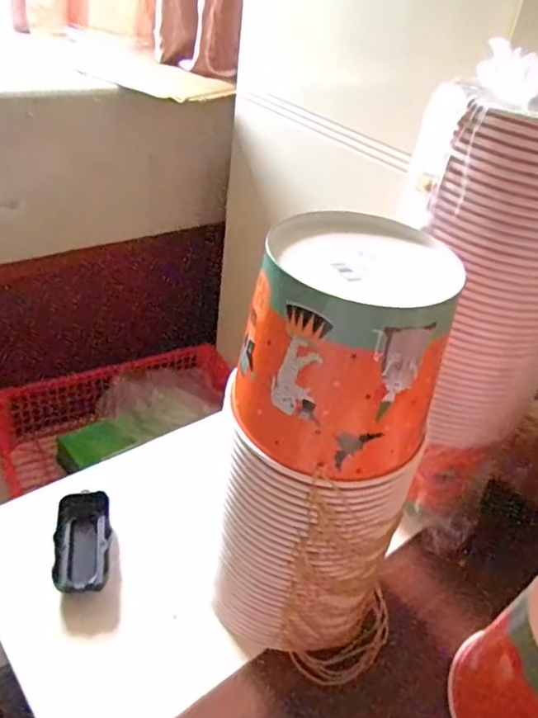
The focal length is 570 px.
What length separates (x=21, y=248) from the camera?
114.1 centimetres

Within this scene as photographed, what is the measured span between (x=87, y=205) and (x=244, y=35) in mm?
461

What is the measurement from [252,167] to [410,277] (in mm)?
717

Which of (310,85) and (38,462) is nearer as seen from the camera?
(310,85)

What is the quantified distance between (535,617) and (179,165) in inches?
40.96

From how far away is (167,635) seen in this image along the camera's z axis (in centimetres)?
53.3

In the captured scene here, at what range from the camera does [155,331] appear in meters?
1.303

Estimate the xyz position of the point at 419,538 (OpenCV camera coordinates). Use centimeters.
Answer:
(17.2, 20.5, 65.2)

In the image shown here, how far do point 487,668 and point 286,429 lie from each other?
0.287 m

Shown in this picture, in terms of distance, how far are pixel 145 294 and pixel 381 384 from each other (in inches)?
38.61

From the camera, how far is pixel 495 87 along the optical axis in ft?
1.537

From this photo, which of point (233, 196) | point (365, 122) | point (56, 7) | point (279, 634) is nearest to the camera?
point (279, 634)

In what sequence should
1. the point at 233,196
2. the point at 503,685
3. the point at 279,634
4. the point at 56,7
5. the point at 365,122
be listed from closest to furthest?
the point at 503,685 < the point at 279,634 < the point at 365,122 < the point at 233,196 < the point at 56,7

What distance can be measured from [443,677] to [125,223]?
3.412ft

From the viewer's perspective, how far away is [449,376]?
53.4cm

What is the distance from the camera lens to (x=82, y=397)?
1198 millimetres

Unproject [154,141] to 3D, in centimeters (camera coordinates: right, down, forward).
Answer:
(-22.7, -43.3, 113.7)

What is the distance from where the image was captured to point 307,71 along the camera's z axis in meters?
0.905

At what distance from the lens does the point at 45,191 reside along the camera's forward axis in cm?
109.5

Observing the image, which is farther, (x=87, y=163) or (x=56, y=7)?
(x=56, y=7)

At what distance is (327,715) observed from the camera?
1.602 feet

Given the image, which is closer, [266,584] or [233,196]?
[266,584]

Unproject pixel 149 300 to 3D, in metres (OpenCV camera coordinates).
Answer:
(-0.265, -0.130, 1.273)
